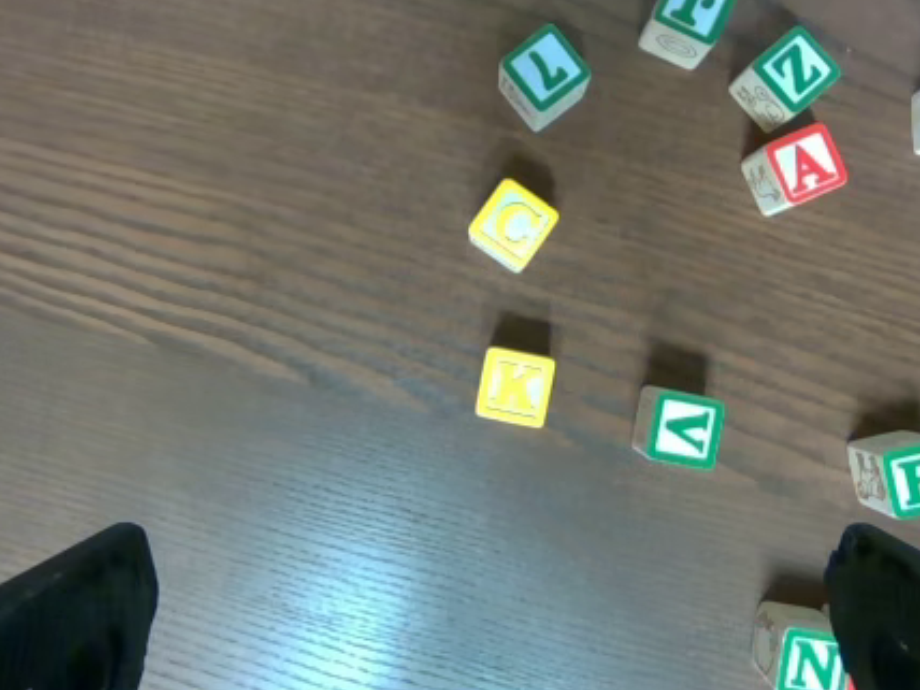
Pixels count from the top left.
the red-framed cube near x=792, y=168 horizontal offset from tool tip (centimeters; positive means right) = 14
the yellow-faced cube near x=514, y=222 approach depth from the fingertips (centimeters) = 22
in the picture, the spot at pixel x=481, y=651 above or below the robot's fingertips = below
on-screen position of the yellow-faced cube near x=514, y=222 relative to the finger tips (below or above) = above
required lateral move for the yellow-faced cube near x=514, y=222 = right
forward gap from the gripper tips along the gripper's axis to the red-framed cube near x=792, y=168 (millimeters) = 233
